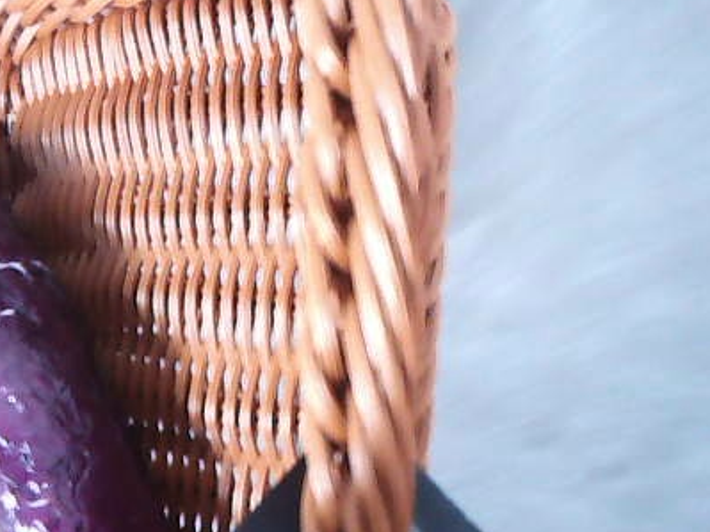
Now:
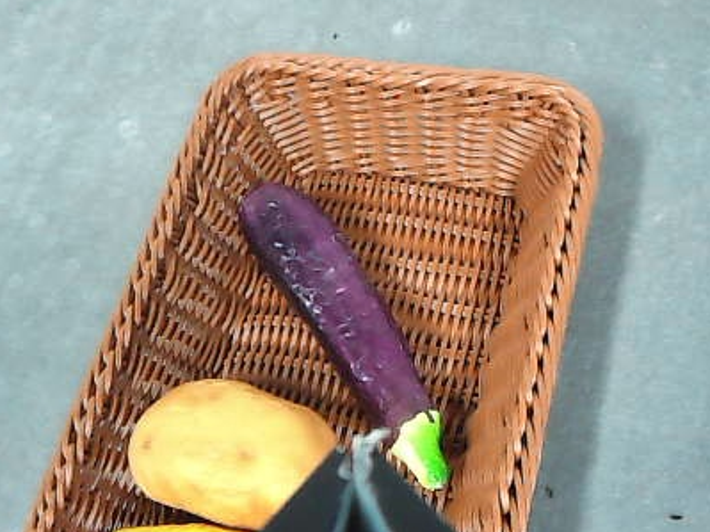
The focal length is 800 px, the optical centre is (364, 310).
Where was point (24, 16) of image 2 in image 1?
out of view
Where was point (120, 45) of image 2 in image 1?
out of view
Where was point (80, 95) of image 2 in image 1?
out of view
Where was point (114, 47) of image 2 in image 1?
out of view
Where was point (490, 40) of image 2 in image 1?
out of view
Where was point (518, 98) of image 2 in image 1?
out of view
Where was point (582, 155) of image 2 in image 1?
out of view
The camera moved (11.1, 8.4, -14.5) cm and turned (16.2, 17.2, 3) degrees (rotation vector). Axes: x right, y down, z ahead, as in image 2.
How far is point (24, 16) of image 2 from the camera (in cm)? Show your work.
Same point in image 1: out of view, so can't triangulate
Depth by eye ≈ 52.7 cm
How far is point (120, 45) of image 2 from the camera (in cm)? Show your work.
Same point in image 1: out of view, so can't triangulate
Depth by eye ≈ 50.3 cm
